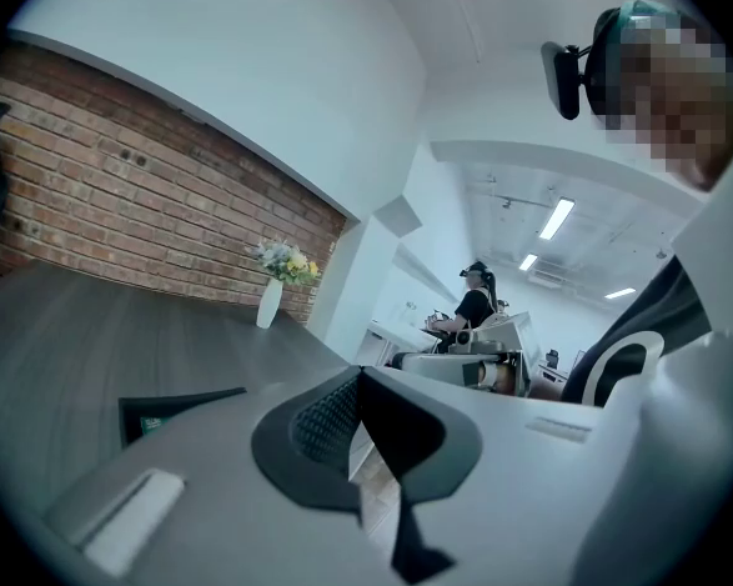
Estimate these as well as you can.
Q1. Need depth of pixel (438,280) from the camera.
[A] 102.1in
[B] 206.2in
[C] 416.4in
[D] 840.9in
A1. [A]

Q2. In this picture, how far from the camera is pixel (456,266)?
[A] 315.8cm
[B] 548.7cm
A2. [A]

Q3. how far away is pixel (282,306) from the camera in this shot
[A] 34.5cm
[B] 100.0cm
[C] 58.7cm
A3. [B]

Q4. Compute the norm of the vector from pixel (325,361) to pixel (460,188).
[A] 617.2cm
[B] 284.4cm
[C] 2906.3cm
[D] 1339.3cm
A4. [B]

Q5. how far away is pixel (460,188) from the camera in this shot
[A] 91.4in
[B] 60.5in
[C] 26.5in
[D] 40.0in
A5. [A]

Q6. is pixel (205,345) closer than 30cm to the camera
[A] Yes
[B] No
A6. [B]

